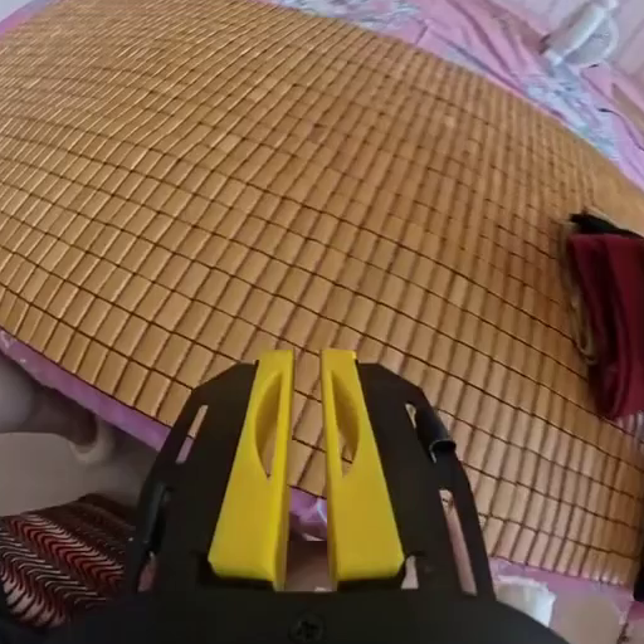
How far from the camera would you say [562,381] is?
1.359 ft

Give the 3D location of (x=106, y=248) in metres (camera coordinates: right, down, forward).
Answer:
(-0.267, -0.096, 0.386)

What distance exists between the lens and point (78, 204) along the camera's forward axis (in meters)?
0.404

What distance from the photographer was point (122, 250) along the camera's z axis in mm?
388

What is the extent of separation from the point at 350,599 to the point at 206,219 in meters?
0.442

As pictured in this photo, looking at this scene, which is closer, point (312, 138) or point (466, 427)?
point (466, 427)

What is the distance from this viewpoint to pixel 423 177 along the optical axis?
0.509m

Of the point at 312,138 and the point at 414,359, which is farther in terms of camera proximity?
the point at 312,138

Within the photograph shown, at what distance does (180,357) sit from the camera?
1.156 ft

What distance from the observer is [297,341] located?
0.378 meters

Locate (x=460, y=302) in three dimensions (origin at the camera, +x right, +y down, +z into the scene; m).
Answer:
(0.177, -0.027, 0.430)

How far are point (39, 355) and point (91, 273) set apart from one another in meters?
0.116

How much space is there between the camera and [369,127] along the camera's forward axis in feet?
1.772

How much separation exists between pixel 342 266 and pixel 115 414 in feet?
1.019

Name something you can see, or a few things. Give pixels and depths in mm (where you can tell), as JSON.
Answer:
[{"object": "bamboo mat", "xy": [245, 152], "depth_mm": 479}, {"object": "small white fan", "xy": [585, 30]}]

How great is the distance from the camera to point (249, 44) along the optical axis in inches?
23.68

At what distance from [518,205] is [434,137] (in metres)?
0.184
